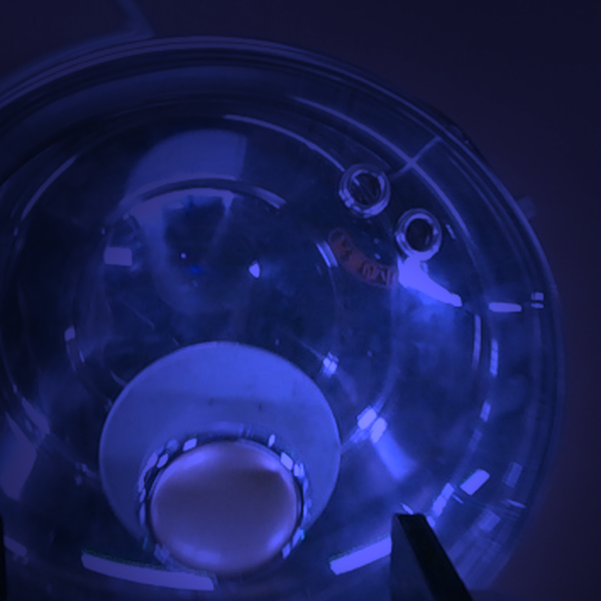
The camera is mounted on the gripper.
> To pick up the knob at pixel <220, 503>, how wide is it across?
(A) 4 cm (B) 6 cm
B
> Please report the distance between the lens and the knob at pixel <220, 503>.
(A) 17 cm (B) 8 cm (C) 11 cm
A
